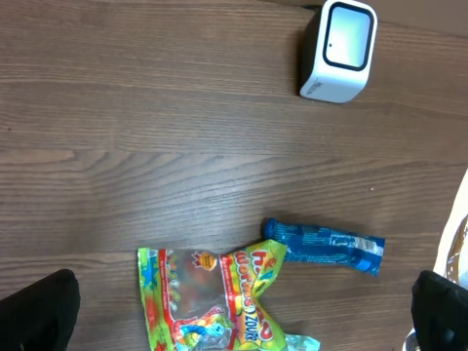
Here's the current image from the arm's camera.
claw tip to the blue packet distance	346 millimetres
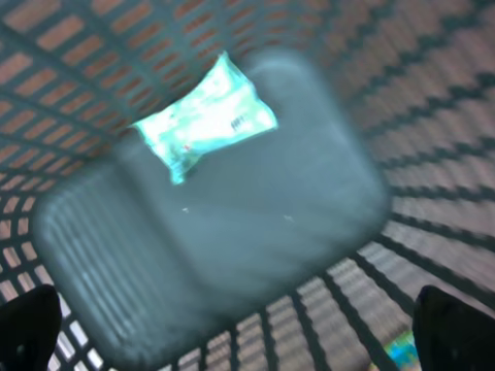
claw tip to the pale green packet distance	245 millimetres
